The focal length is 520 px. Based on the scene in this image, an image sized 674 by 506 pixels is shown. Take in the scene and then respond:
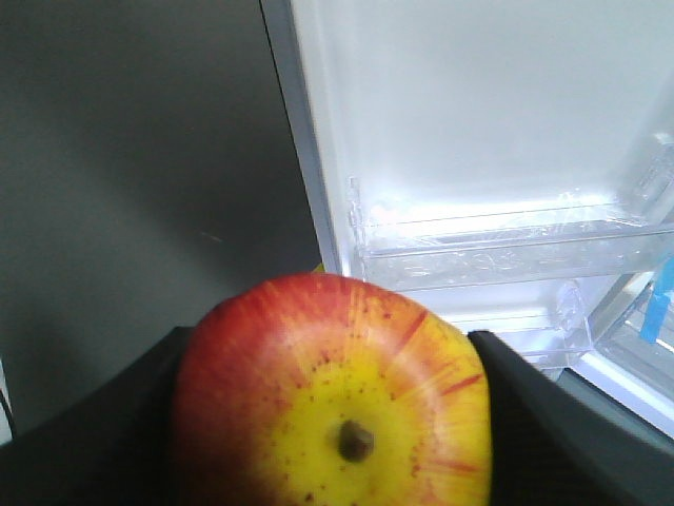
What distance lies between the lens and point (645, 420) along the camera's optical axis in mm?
1004

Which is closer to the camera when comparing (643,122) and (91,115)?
(643,122)

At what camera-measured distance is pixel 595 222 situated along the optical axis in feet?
1.462

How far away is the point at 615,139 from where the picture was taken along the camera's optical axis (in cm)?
44.0

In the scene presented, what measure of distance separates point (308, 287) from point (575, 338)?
66.8 centimetres

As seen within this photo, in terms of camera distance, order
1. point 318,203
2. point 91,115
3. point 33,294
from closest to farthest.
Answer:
1. point 318,203
2. point 33,294
3. point 91,115

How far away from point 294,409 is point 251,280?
47.26 inches

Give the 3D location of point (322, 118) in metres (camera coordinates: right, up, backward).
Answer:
(-0.007, 0.080, -0.356)

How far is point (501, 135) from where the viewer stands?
1.396 feet

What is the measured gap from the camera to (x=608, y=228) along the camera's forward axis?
1.388ft

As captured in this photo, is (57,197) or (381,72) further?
(57,197)

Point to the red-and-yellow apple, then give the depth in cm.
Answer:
(332, 405), 9.1 cm

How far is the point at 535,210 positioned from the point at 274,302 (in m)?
0.437

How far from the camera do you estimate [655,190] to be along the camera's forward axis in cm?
44.0

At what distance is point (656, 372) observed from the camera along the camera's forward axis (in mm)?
930

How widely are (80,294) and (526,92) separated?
4.004ft

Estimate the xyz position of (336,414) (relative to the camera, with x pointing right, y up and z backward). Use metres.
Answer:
(0.001, -0.031, -0.091)

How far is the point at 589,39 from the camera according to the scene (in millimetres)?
355
